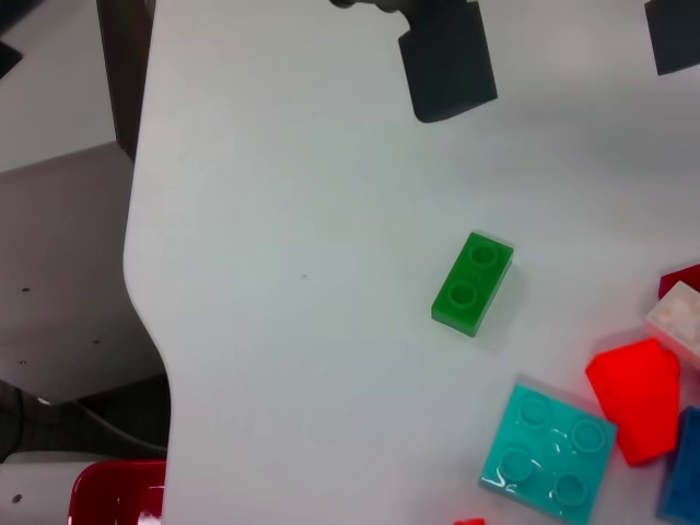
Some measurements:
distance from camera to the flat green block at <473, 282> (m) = 0.216
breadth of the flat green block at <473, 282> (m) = 0.016
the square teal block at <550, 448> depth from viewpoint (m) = 0.193
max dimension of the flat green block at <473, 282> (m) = 0.033
